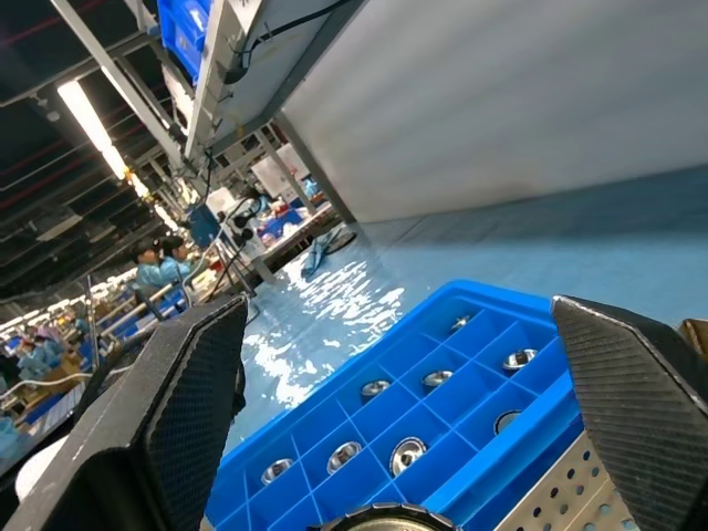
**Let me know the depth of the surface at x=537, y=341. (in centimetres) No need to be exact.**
34 cm

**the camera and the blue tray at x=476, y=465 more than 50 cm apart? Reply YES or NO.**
NO

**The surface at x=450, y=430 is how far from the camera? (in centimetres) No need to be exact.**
29 cm

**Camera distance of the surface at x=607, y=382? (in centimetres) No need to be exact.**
8 cm

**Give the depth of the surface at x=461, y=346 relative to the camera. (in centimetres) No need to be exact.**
39 cm

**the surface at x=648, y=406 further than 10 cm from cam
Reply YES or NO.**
NO

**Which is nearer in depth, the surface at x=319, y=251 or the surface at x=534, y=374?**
the surface at x=534, y=374

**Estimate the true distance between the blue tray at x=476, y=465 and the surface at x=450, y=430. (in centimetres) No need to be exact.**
6 cm

